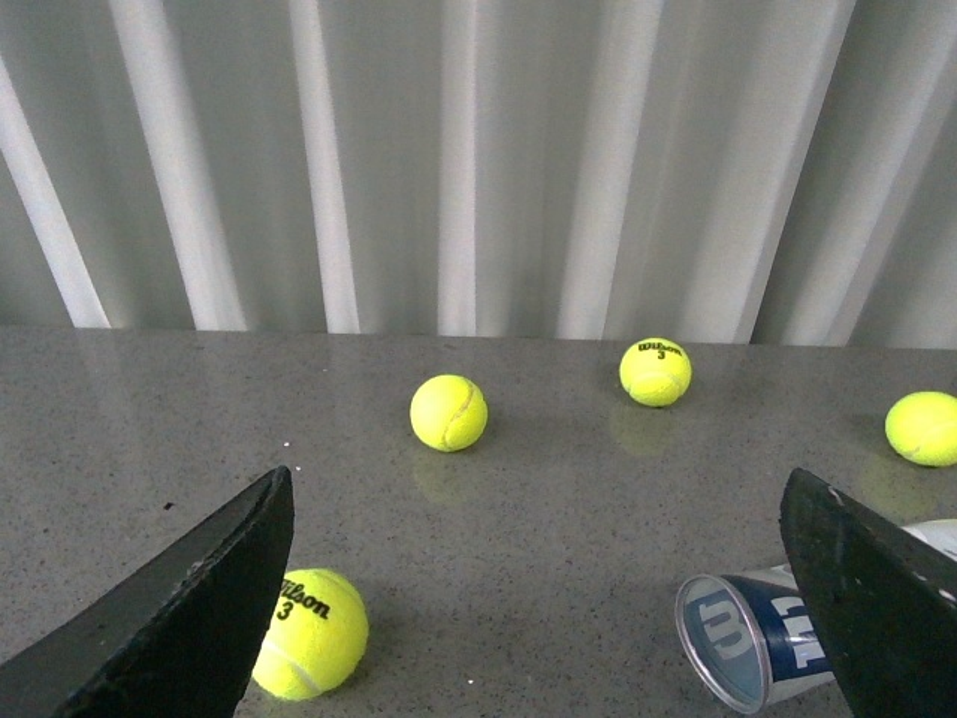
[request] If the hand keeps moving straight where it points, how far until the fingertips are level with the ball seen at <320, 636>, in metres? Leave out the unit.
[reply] 0.122
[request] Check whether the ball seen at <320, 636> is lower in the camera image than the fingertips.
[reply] yes
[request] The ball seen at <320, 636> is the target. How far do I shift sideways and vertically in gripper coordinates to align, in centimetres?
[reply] left: 9.1, down: 20.8
